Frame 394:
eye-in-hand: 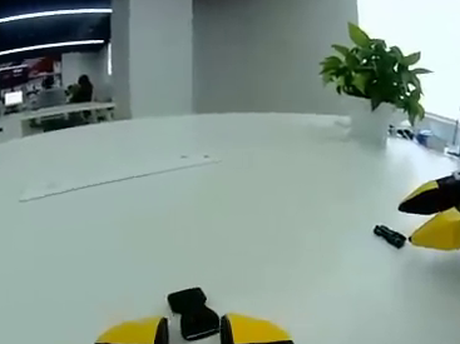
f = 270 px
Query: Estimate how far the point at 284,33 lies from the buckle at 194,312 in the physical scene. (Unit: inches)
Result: 111.8 inches
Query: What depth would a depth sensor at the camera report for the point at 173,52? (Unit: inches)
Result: 98.1 inches
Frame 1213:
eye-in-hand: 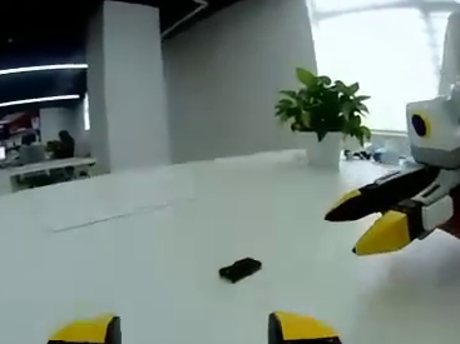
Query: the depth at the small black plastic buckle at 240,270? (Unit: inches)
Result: 9.1 inches
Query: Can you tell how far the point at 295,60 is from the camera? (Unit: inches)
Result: 95.1 inches
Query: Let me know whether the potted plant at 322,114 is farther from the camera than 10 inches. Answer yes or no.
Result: Yes
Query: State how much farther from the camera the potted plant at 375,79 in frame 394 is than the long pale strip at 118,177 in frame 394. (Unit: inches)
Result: 14.0 inches
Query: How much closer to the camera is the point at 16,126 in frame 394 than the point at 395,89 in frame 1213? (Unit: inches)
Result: 14.1 inches
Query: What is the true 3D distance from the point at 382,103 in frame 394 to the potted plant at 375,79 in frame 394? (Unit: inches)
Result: 2.8 inches
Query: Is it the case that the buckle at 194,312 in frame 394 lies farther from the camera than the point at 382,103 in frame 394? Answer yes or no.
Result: No
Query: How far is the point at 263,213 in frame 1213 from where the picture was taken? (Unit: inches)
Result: 16.3 inches
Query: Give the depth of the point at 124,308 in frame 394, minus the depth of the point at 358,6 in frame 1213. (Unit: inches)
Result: -71.8 inches
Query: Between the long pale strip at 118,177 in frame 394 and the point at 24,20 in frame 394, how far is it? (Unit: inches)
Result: 194.7 inches
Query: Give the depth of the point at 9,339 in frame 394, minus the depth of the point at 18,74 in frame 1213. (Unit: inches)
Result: -130.0 inches
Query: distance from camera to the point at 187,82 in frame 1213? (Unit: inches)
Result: 138.1 inches
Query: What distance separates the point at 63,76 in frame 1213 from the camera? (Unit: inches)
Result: 161.3 inches
